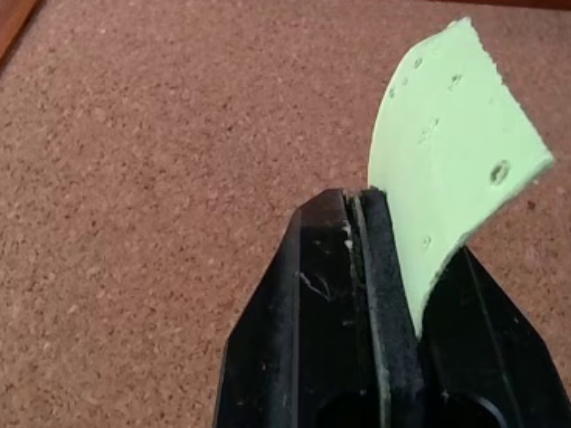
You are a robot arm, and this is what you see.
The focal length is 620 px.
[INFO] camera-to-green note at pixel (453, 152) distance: 0.070 m.
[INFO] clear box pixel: No clear box in this image.
